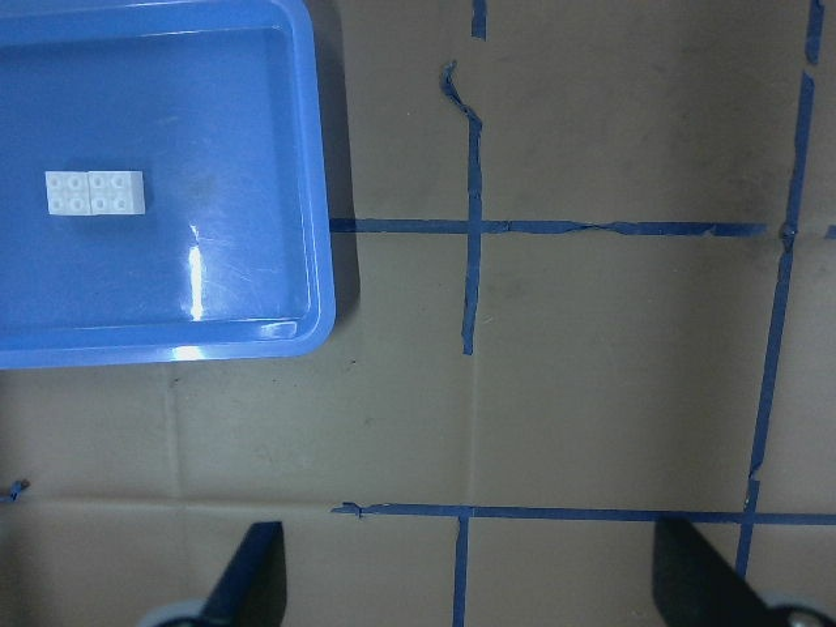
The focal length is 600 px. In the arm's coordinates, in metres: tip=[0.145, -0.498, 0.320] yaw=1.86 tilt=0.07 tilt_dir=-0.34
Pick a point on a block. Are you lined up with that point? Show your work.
Block: pixel (68, 190)
Going straight down, the gripper lands at: (454, 325)
Offset right in the image ≈ -0.285 m
Offset up in the image ≈ 0.110 m
Image right, in the arm's axes = (cos(yaw), sin(yaw)) = (cos(1.86), sin(1.86)) = (-0.285, 0.958)
Image up, in the arm's axes = (-sin(yaw), cos(yaw)) = (-0.958, -0.285)
Move = offset right · image right + offset up · image up = -0.285 · (-0.285, 0.958) + 0.110 · (-0.958, -0.285) = (-0.024, -0.304) m
Target = tip + move = (0.145, -0.498) + (-0.024, -0.304) = (0.121, -0.802) m
Distance to move = √((-0.024)² + (-0.304)²) = 0.305 m
Lined up (within 0.02 m)? 0.305 ≥ 0.02, so no
